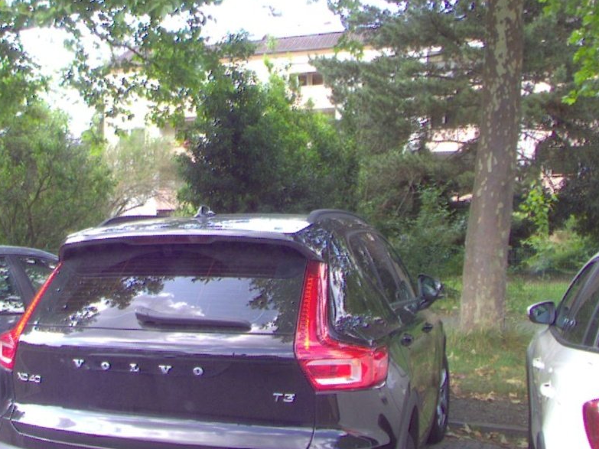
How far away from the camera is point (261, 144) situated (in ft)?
49.1

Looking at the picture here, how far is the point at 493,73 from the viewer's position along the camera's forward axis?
9221mm

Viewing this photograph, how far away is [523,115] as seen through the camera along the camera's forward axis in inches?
366

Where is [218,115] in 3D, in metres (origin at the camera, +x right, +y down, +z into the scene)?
(-1.64, -2.14, 15.34)

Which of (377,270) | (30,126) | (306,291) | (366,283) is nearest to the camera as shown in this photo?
(306,291)

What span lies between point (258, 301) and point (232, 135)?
11.9 meters

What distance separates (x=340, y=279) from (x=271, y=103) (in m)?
13.5

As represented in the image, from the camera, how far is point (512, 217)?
365 inches

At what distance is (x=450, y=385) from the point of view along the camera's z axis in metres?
6.28

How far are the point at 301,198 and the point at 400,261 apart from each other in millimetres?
11533

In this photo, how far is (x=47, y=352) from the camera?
2939mm

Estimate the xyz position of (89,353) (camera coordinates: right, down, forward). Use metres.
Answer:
(-0.82, 0.49, 2.87)

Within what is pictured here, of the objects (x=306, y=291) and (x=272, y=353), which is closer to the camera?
(x=272, y=353)

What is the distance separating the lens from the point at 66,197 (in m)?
19.6

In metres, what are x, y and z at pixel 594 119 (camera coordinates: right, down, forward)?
(8.03, -2.78, 23.73)

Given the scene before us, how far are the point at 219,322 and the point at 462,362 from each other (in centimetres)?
609

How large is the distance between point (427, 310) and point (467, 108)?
2003 cm

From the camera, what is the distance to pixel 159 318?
281 cm

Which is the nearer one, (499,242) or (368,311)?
(368,311)

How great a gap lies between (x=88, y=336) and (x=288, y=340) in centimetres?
78

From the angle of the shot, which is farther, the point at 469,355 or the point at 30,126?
the point at 30,126

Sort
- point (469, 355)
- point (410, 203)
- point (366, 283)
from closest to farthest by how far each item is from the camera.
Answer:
point (366, 283), point (469, 355), point (410, 203)

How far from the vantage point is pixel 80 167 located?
20928mm
